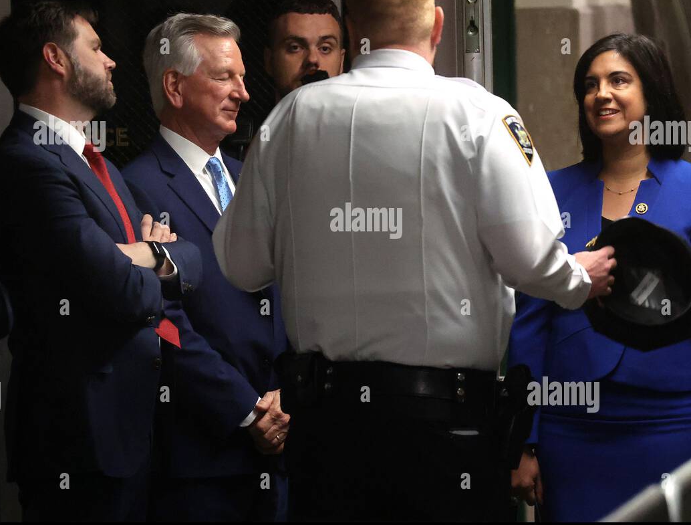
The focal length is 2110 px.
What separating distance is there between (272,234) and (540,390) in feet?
3.46

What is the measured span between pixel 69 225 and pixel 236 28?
1079 mm

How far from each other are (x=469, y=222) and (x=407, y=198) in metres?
0.15

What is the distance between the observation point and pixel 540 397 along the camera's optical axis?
18.5 ft

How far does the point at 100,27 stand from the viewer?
241 inches

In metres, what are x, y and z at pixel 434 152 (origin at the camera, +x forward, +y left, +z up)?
(4.58, -0.19, 0.24)

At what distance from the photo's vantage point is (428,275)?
183 inches

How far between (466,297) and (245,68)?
1790mm

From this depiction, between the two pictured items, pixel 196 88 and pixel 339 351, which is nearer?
pixel 339 351

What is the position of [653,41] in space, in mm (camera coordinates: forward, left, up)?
(6223, -909, 652)

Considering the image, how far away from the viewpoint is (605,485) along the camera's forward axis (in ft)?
18.2

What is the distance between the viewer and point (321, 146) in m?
4.69

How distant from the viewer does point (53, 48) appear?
19.2ft

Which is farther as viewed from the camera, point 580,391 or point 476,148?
point 580,391

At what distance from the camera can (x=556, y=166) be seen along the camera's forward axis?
653cm

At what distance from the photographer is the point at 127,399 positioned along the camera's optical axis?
18.4 feet

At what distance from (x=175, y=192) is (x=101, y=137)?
0.27 metres

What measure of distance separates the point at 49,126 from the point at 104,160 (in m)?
0.20

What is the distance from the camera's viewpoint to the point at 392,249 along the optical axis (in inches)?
183

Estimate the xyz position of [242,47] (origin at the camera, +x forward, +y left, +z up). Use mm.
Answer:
(6293, 307, 638)

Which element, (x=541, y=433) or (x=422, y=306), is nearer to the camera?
(x=422, y=306)
